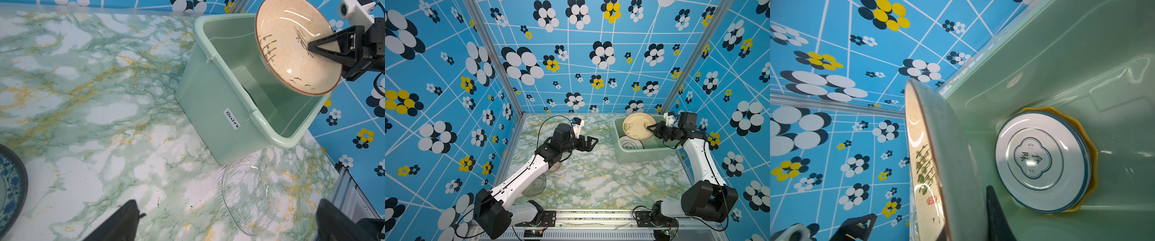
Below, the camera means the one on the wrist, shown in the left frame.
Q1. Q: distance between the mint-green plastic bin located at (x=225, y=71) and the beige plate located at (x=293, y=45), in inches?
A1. Close to 5.3 inches.

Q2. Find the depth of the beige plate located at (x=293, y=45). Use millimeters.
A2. It's roughly 284 millimeters from the lens.

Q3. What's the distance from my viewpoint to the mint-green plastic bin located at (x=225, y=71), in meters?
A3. 0.270 meters or so.

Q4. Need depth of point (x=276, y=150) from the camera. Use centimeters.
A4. About 50.6 centimeters.

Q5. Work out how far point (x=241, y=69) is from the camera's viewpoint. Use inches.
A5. 23.6 inches.

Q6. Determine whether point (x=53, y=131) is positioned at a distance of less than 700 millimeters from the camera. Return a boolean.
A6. True

